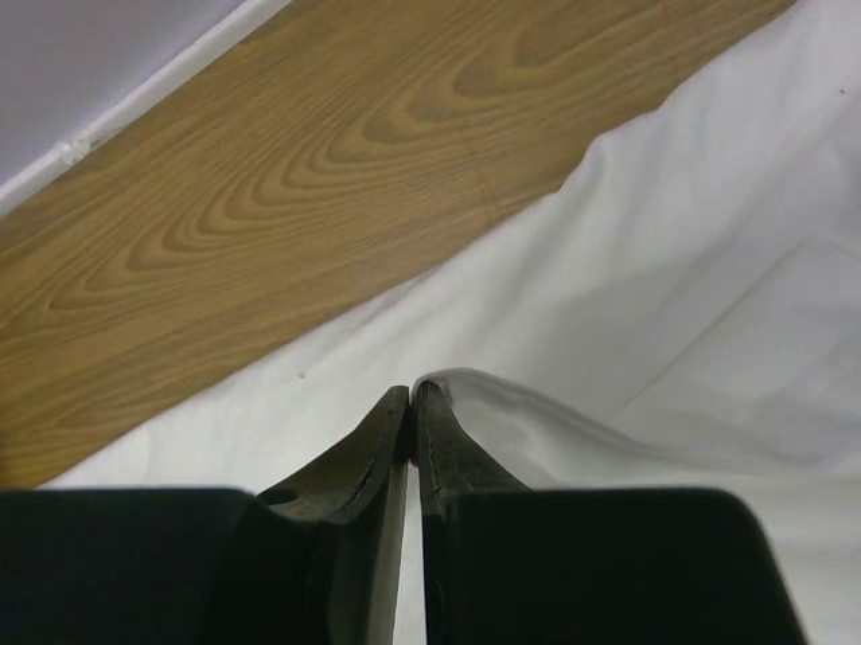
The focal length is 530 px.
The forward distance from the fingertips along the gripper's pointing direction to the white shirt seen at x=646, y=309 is 3.2 centimetres.
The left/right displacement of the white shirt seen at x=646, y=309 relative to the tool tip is 7.4 centimetres right.
